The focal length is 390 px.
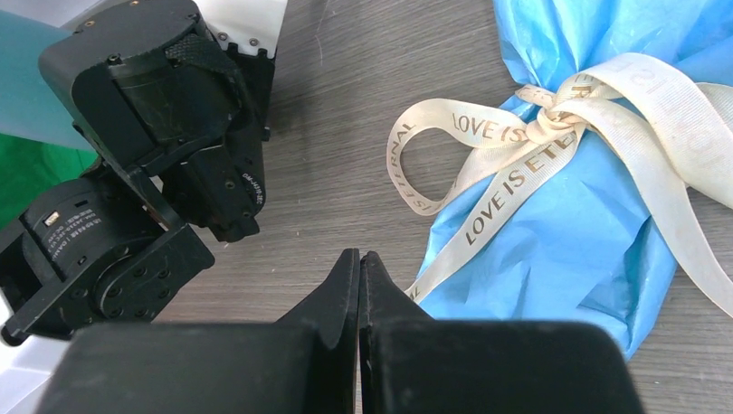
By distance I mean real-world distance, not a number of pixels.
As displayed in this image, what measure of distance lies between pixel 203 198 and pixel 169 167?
0.083ft

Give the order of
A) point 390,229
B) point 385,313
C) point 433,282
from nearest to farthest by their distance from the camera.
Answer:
point 385,313, point 433,282, point 390,229

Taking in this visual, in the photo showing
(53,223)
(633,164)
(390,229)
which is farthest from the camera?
(390,229)

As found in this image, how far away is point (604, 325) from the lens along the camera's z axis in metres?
0.186

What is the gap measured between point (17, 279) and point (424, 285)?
0.212m

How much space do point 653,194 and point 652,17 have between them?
90 mm

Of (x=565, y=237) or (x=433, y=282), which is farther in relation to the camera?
(x=433, y=282)

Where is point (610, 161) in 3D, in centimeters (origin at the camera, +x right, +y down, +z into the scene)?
(10.9, -2.0, 17.4)

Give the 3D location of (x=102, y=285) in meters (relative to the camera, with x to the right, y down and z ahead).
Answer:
(-0.120, 0.036, 0.176)

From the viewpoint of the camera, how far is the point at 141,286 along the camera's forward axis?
0.619ft

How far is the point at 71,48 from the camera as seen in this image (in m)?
0.158

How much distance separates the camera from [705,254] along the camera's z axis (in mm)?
180

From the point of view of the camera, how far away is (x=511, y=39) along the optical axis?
0.206 metres

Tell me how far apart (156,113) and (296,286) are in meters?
0.193

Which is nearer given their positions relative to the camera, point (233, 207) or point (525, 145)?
point (525, 145)

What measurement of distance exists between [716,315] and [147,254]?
0.919 feet

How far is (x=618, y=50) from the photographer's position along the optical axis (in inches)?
7.66

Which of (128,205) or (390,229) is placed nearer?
(128,205)

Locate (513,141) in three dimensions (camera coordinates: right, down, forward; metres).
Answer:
(0.075, -0.033, 0.198)

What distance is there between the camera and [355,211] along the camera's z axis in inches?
11.88

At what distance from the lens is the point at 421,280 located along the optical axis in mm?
246

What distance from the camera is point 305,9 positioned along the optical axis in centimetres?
33.8

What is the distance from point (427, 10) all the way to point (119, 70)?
206mm
